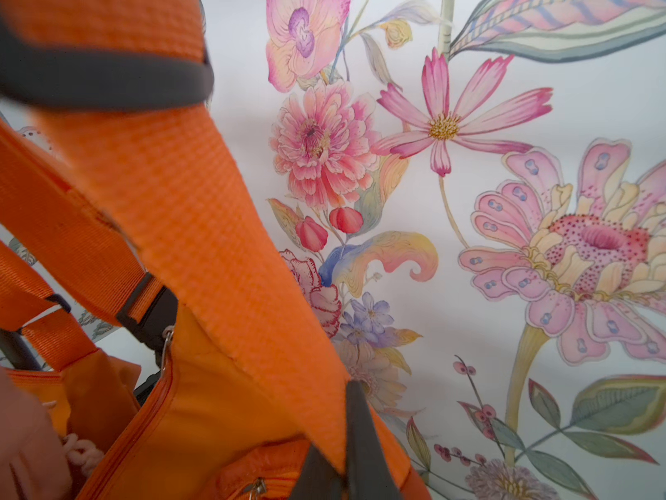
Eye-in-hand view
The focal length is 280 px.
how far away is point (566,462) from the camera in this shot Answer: 24 cm
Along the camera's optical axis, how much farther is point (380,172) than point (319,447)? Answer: 16 cm
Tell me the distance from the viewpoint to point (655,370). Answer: 18 cm
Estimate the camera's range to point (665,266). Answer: 16 cm
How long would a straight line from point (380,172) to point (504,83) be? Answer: 10 cm
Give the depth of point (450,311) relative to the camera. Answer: 25 cm
